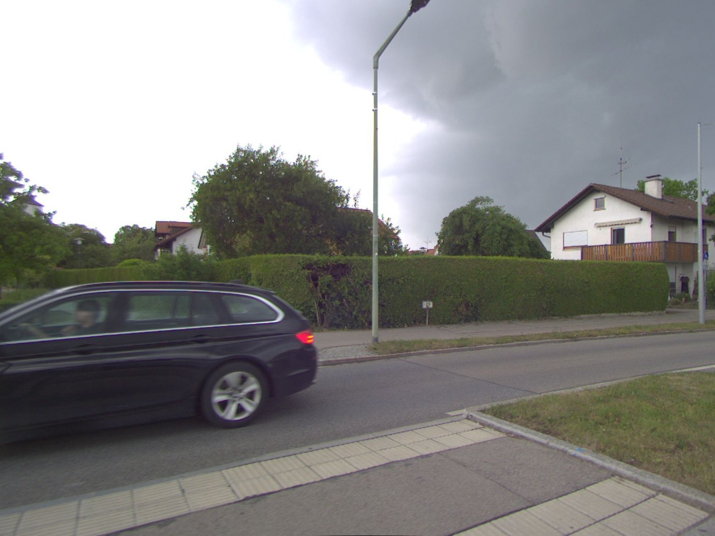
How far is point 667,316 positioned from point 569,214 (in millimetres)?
19927

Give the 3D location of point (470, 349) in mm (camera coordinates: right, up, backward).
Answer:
(2376, -1659, -9162)

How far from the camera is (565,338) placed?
36.5 feet

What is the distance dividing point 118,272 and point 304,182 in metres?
13.8

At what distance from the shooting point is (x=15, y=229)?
46.8 feet

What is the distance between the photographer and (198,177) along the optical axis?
16234mm

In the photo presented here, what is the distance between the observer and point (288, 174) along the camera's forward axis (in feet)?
55.8

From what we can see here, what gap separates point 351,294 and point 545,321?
6.59 meters

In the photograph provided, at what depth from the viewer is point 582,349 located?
931 cm

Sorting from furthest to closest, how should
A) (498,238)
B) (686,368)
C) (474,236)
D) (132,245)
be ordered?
(132,245) → (474,236) → (498,238) → (686,368)

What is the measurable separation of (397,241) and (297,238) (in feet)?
14.3

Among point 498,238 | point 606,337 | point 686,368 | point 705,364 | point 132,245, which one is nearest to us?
point 686,368

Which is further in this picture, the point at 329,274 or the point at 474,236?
the point at 474,236

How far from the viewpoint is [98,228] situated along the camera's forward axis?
4696 cm

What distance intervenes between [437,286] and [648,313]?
10.3 metres

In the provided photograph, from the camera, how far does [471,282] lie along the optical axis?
13.7 metres

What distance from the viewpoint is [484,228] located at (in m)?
22.5

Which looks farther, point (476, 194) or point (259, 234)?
point (476, 194)

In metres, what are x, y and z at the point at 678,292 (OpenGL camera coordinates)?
(19.62, -1.43, -26.24)

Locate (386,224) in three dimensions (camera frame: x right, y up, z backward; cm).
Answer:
(120, 168, -1790)

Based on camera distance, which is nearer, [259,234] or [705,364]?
[705,364]

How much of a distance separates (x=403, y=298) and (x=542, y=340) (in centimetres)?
390

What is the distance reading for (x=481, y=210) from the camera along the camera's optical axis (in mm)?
23220
